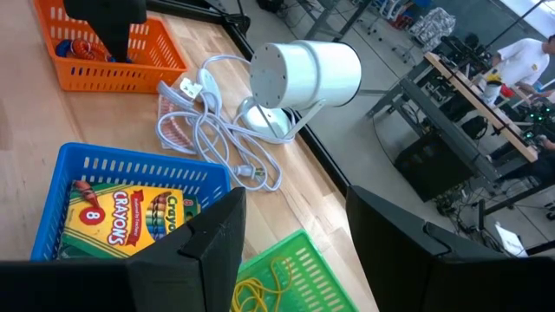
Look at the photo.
- To grab the blue basket at (89, 163), should the gripper move toward the right or left side of the image?
= left
- The blue basket at (89, 163) would fall on which page of a book spread, right or left, if the image is printed as-is?
= left
